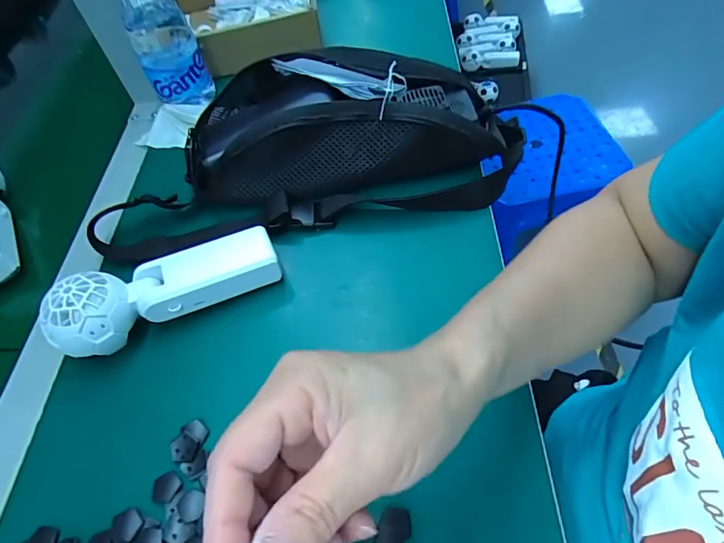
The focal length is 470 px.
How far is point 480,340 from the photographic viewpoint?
216 mm

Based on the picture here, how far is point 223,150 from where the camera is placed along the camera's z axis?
0.400 m

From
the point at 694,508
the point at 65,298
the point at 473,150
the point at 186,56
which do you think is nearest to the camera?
the point at 694,508

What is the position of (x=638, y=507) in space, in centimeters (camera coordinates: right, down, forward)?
(13.2, 11.3, 22.3)

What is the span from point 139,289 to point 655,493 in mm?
341

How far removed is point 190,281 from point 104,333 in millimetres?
68

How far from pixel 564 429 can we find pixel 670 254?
0.151 metres

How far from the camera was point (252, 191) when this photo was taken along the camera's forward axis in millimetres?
416

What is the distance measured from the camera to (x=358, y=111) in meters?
0.392

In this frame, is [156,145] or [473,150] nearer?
[473,150]

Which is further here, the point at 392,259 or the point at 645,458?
the point at 392,259

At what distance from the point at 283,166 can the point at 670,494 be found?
34.6 cm

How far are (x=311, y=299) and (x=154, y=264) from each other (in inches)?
4.85

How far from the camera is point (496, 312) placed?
0.757 feet

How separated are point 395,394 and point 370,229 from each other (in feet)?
0.795

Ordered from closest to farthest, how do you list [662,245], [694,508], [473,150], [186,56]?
[694,508], [662,245], [473,150], [186,56]

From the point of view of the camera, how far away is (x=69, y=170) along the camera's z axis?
82.9 centimetres

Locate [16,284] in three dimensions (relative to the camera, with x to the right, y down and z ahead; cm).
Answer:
(-32.1, 1.2, 43.4)

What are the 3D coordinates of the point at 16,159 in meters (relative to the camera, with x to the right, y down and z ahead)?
(-0.601, -0.195, 0.813)

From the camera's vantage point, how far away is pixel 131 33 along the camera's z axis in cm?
46.7

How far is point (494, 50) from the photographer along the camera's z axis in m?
1.488

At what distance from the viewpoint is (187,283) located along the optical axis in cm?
34.8

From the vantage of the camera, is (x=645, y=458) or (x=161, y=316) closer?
(x=645, y=458)
